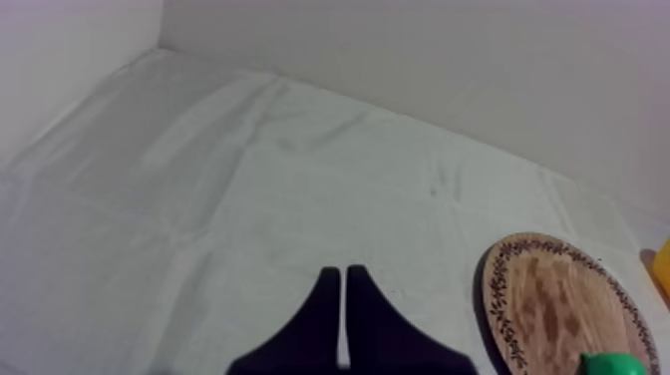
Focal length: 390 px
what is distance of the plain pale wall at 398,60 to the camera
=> 63.4 centimetres
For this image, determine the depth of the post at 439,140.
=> not in frame
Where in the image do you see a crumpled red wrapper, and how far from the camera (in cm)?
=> not in the image
